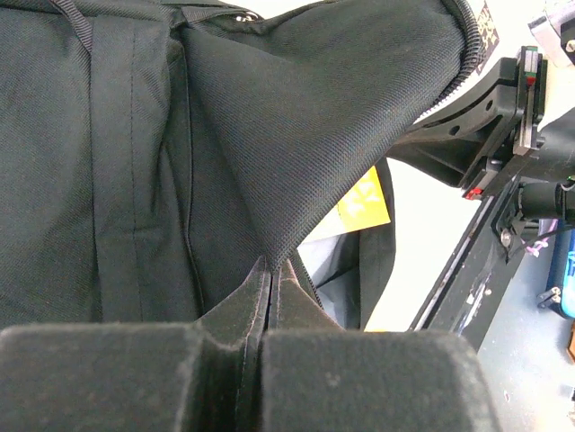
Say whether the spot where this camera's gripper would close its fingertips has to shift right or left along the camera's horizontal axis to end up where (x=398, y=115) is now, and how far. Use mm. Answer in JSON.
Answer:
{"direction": "right", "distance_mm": 50}

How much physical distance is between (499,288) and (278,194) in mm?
578

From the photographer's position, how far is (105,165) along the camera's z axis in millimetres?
208

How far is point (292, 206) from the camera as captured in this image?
130 millimetres

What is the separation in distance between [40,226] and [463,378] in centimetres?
22.3

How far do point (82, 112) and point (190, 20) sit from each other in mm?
94

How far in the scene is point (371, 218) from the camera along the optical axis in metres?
0.31

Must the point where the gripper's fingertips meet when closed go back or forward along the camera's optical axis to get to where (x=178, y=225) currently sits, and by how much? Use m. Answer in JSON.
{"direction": "forward", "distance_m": 0.077}

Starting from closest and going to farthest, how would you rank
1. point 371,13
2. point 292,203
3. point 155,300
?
point 292,203 → point 371,13 → point 155,300

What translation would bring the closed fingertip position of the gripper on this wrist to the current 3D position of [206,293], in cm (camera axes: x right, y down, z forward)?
(-4.7, 2.8, 7.4)

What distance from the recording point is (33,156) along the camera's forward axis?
195 millimetres

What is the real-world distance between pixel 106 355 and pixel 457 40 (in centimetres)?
17.2

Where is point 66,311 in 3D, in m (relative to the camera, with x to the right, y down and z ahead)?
(-0.124, 0.051, 0.194)

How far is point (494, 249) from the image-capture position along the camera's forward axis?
56.9 cm

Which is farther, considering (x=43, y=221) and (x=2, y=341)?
(x=43, y=221)

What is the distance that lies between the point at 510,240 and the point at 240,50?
1.880 feet

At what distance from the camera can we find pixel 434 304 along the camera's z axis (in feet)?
1.58

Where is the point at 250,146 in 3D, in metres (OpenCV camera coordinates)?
(-0.017, -0.032, 0.152)

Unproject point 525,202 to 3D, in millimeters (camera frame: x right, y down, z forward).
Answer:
(396, -29, 586)

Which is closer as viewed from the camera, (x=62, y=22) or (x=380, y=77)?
(x=380, y=77)

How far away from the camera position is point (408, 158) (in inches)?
12.26

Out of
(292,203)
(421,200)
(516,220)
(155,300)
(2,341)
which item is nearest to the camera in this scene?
(2,341)

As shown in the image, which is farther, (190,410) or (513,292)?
(513,292)

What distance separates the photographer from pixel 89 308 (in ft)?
0.66

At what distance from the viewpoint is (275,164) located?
0.14 meters

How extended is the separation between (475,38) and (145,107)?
18.4 centimetres

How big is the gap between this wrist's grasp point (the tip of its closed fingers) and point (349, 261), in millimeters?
217
